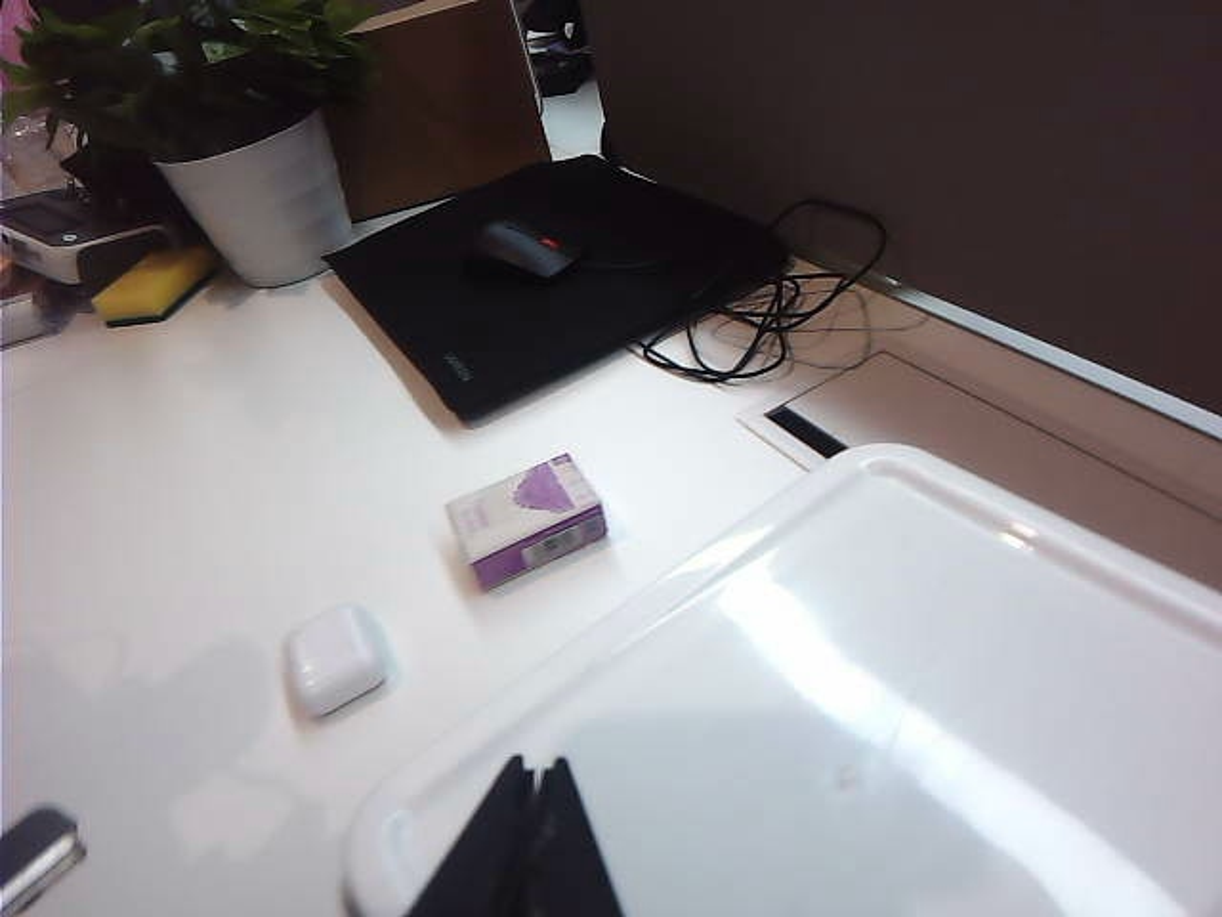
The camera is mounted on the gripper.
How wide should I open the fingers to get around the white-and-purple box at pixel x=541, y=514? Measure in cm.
My estimate is 5.3 centimeters.
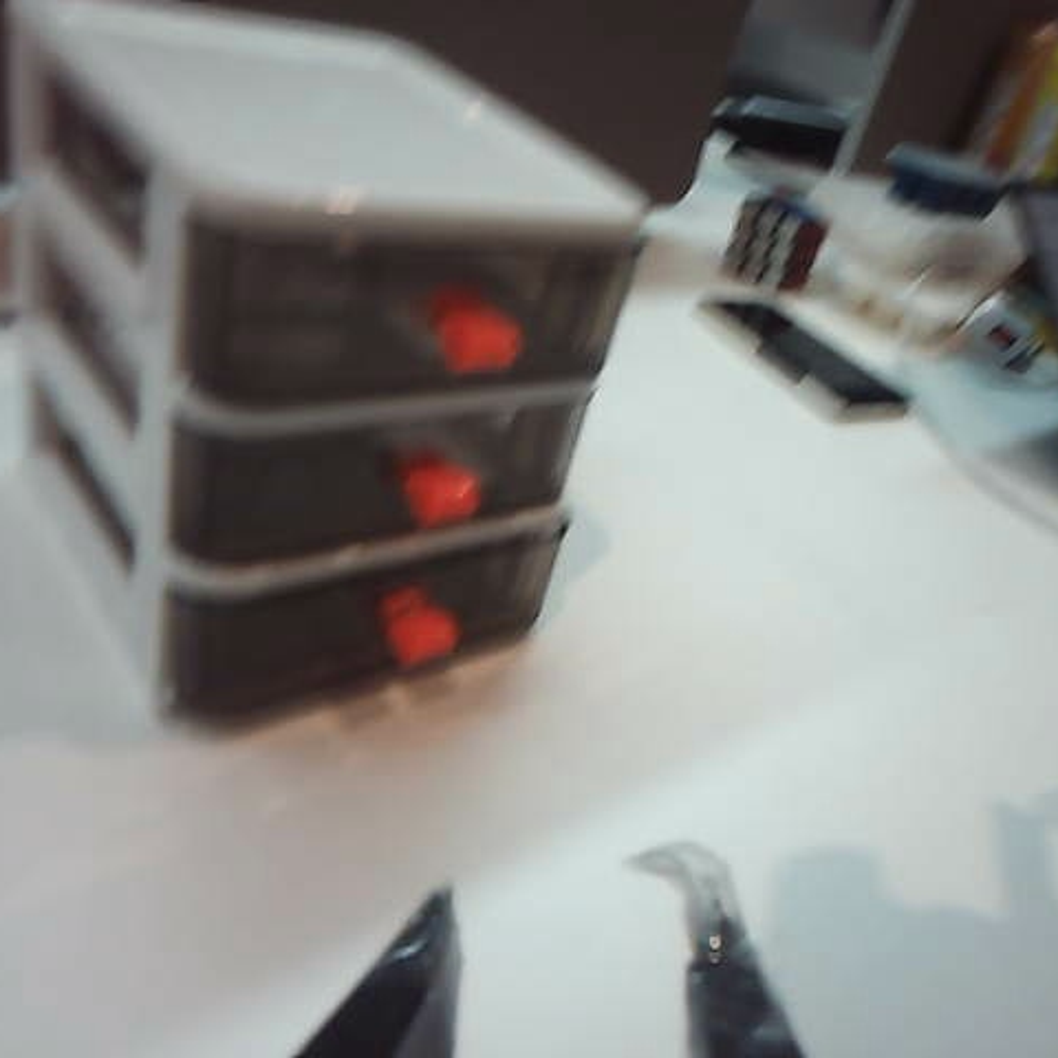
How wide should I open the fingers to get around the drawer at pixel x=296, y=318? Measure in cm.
My estimate is 4.1 centimeters.
